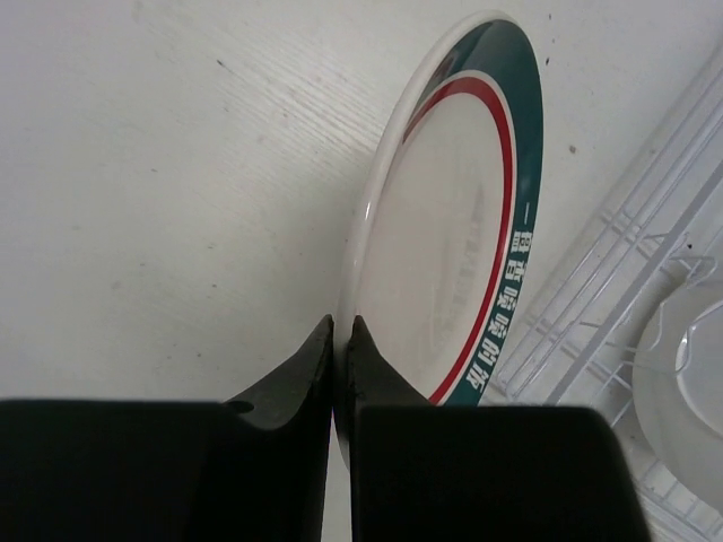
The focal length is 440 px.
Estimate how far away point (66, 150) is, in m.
0.310
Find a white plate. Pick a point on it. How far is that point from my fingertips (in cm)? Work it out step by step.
Where the fingertips would meet: at (343, 327), depth ≈ 14.9 cm
White plate: at (679, 361), depth ≈ 32.4 cm
Ahead = object depth - fingertip depth = 32.4 - 14.9 = 17.5 cm
Right of the fingertips ≈ 24.2 cm
Down from the fingertips ≈ 4.6 cm
Total distance = sqrt(ahead^2 + right^2 + down^2) = sqrt(17.5^2 + 24.2^2 + 4.6^2) = 30.2 cm
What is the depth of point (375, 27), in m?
0.328
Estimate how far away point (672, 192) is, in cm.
37.9
